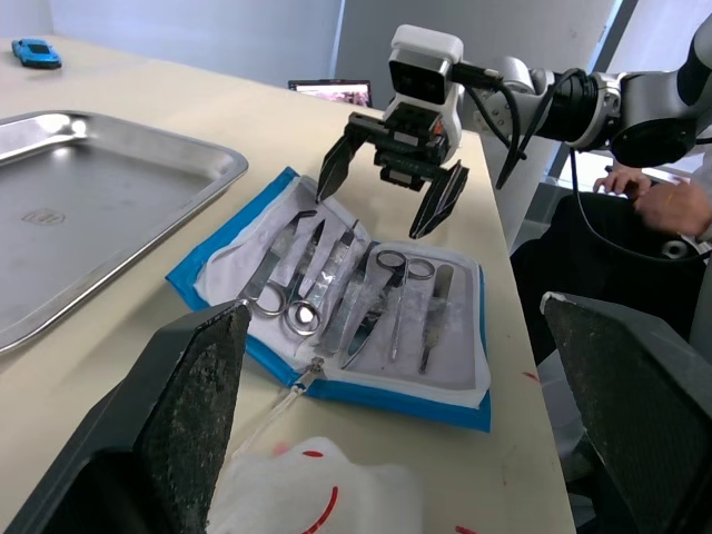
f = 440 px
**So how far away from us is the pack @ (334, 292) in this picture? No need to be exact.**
0.28 meters.

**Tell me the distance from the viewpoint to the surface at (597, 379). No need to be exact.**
0.08 meters.

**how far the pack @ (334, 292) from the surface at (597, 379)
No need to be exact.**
0.21 meters.

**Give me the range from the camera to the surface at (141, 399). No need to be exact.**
0.06 meters.

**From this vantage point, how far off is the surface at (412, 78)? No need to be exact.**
0.30 meters.

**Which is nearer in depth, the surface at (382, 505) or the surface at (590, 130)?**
The surface at (382, 505).

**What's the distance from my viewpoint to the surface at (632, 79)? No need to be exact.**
0.37 meters.

